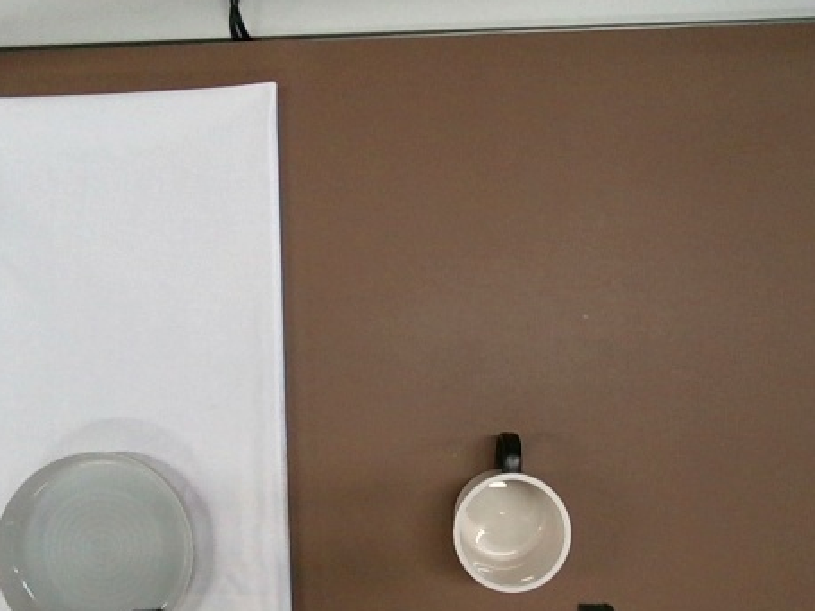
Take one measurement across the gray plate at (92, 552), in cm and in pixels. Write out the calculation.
Real span ≈ 19.3 cm
Edge pixels: (1, 592), (186, 500)
Apparent span = √((186 - 1)² + (592 - 500)²) = 207 px
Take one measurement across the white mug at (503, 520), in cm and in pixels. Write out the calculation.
Real span ≈ 10.6 cm
Edge pixels: (474, 478), (546, 581)
Apparent span = √((546 - 474)² + (581 - 478)²) = 126 px
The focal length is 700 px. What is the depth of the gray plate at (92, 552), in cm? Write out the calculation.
Distance = focal length × real span / apparent span = 700 × 19.3 / 207 = 65.3 cm
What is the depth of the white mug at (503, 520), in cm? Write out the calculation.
Distance = focal length × real span / apparent span = 700 × 10.6 / 126 = 58.9 cm
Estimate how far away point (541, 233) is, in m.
0.65
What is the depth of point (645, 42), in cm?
65.5
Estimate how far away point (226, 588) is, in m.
0.64
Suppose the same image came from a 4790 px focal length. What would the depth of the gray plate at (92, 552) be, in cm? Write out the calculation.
Distance = focal length × real span / apparent span = 4790 × 19.3 / 207 = 446.6 cm
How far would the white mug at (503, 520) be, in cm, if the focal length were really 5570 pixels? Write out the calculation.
Distance = focal length × real span / apparent span = 5570 × 10.6 / 126 = 468.6 cm
